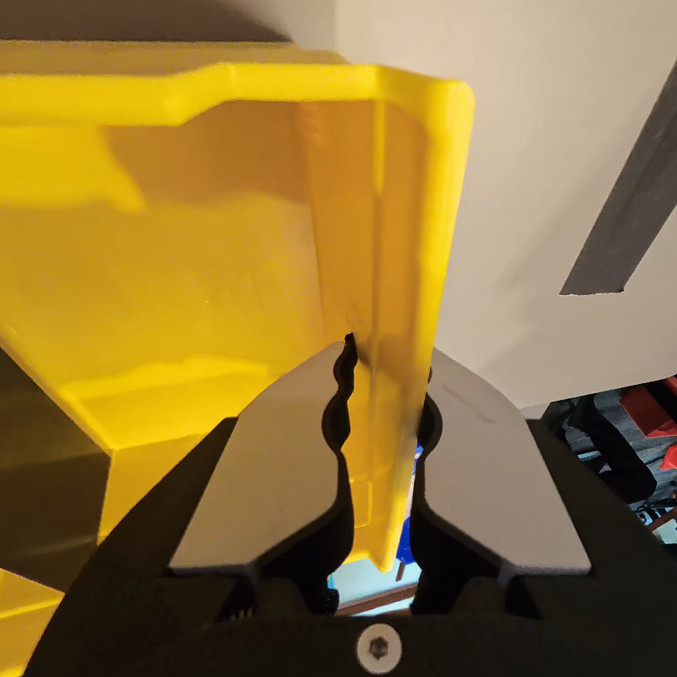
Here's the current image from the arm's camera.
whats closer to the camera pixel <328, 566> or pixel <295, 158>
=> pixel <328, 566>
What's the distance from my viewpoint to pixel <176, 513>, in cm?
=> 7.3
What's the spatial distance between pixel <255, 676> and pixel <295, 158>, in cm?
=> 15.0
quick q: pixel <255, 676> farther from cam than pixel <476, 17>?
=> no
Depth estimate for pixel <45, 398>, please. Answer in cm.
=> 19.7
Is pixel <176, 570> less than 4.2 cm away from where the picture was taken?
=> no
